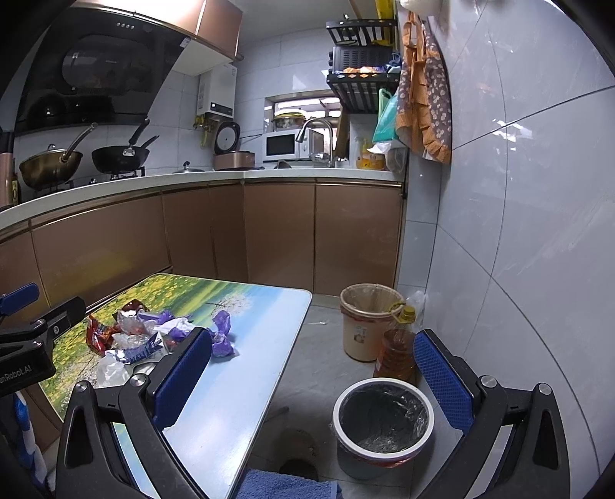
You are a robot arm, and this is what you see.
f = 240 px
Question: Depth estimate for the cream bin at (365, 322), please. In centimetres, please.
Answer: 88.3 centimetres

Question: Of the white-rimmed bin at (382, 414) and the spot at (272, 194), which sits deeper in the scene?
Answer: The spot at (272, 194)

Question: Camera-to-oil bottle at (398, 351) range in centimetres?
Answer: 73.9 centimetres

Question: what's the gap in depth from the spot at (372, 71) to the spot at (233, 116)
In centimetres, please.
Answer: 75.2 centimetres

